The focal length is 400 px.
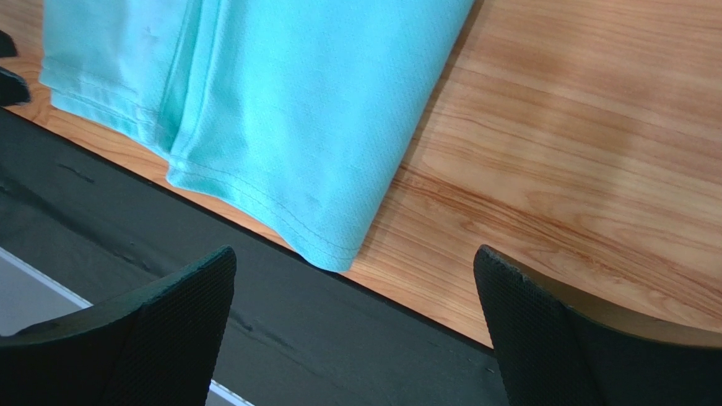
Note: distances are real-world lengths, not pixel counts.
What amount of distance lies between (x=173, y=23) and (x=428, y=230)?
0.515ft

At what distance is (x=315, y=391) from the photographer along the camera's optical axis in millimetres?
234

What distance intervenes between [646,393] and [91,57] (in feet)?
0.888

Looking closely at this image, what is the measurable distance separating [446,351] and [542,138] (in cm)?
11.1

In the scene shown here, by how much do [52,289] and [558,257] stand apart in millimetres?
361

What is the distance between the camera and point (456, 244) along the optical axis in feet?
0.597

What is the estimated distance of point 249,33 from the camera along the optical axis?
0.593ft

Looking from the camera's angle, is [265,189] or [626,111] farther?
[265,189]

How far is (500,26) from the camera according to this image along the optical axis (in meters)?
0.151

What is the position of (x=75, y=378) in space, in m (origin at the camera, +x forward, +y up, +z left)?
(0.066, -0.029, 0.048)

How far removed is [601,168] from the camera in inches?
5.96

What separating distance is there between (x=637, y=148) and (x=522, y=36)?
0.059 meters

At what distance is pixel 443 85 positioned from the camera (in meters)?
0.165

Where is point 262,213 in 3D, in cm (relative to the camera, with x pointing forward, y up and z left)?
(20.6, -0.6, 5.1)

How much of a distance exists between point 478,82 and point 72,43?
0.218 meters

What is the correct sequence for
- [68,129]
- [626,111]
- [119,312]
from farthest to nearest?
1. [68,129]
2. [626,111]
3. [119,312]

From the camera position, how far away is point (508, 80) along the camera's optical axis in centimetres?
15.5

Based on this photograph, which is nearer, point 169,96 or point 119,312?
point 119,312

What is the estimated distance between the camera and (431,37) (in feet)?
0.496

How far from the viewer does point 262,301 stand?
0.232m

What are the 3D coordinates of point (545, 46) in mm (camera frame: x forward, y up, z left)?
(147, 58, -68)

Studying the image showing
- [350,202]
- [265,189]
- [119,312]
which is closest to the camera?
[119,312]

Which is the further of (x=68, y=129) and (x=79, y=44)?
(x=68, y=129)
